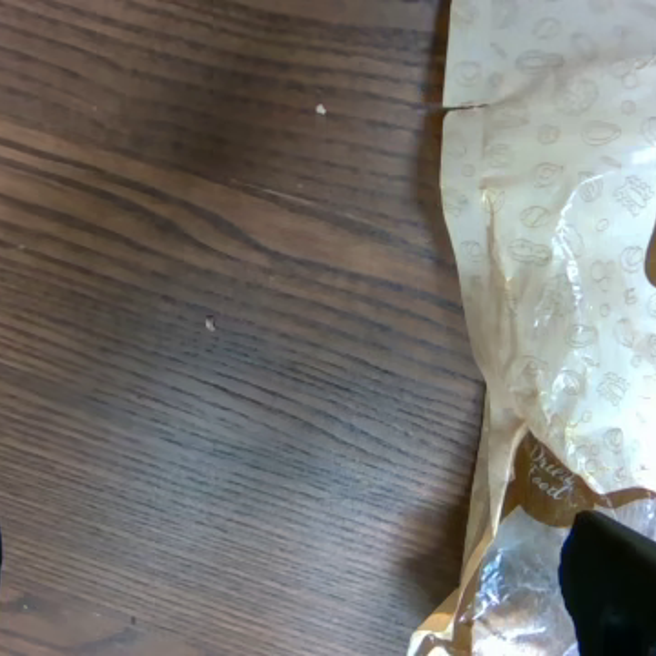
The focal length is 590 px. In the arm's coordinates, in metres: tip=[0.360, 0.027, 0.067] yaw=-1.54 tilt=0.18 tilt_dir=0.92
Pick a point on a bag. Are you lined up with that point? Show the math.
Bag: at (649, 126)
Where the gripper would land: (306, 363)
Error right in the picture ≈ 0.064 m
Error up in the picture ≈ 0.064 m
Picture right, in the arm's axes = (cos(yaw), sin(yaw)) = (cos(-1.54), sin(-1.54)) = (0.031, -1.000)
Picture up, in the arm's axes = (-sin(yaw), cos(yaw)) = (1.000, 0.031)
Move = error right × picture right + error up × picture up = 0.064 × (0.031, -1.000) + 0.064 × (1.000, 0.031) = (0.066, -0.062) m
Goal = tip + move = (0.360, 0.027) + (0.066, -0.062) = (0.426, -0.035) m
Length of the move = √(0.066² + (-0.062)²) = 0.091 m
Lined up (within 0.02 m)? 0.091 ≥ 0.02, so no
